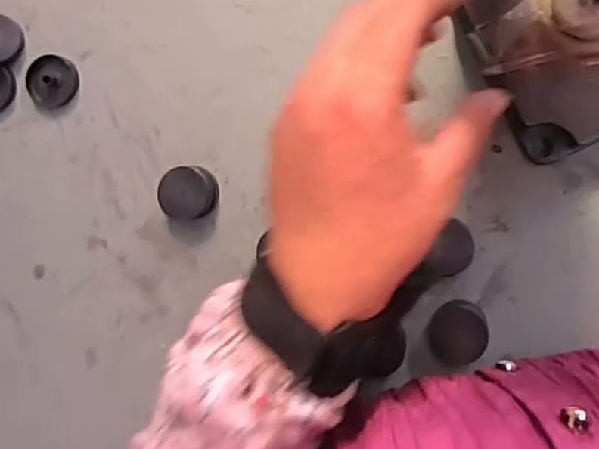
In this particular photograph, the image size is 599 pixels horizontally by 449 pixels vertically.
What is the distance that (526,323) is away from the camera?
1.080 feet

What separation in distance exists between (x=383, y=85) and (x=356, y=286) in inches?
3.23

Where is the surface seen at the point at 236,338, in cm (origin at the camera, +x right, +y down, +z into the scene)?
(-2.3, 4.5, 25.7)

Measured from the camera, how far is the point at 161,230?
38.5 centimetres

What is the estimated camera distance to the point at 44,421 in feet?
1.369

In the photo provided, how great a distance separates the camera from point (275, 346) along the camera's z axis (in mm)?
247

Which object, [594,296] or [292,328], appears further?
[594,296]

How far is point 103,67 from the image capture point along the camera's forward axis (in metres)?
0.383

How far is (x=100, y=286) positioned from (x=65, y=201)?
0.059 metres

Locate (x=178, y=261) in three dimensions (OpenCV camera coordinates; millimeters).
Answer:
(-72, 19, 386)

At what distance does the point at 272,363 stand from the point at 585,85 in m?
0.209

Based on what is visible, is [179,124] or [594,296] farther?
[179,124]

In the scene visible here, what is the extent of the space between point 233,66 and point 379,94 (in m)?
0.171

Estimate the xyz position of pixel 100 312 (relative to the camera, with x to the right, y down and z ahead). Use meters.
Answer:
(-0.120, 0.051, 0.402)

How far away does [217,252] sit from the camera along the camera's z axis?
0.379 metres

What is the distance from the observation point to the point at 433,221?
237 millimetres

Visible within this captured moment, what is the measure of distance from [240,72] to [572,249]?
0.755 ft

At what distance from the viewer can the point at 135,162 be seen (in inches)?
15.19

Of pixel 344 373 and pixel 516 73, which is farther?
pixel 516 73

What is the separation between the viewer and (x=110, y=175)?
15.45 inches

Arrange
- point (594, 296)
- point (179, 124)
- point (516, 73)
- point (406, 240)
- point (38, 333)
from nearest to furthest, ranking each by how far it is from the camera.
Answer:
point (406, 240)
point (516, 73)
point (594, 296)
point (179, 124)
point (38, 333)

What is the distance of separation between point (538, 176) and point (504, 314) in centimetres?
8.4

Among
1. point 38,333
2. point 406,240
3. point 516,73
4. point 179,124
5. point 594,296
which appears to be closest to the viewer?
point 406,240
